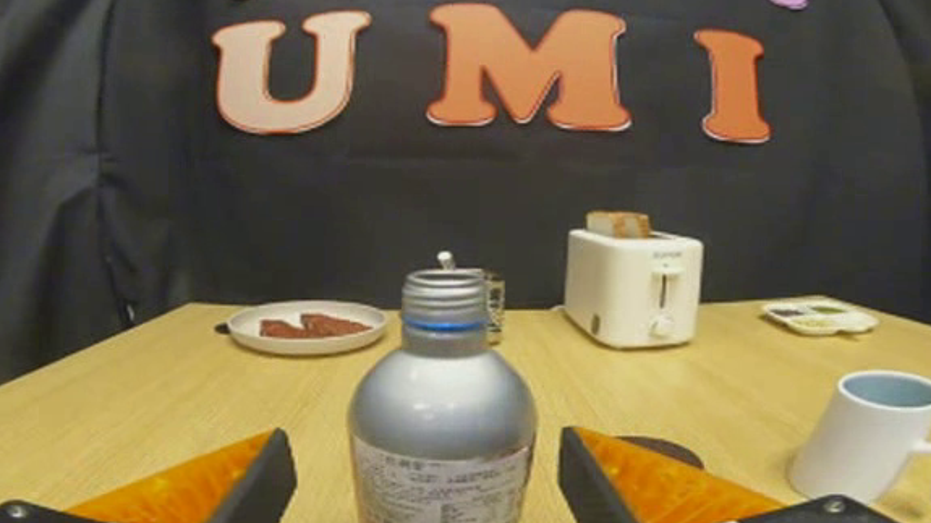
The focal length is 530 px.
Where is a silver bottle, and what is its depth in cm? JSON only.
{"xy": [442, 439], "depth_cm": 16.0}
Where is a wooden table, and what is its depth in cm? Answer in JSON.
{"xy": [46, 428], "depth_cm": 32.3}
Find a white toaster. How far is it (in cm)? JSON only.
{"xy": [632, 285], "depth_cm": 54.5}
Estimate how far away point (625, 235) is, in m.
0.614
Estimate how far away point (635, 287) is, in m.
0.542
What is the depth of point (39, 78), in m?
0.743
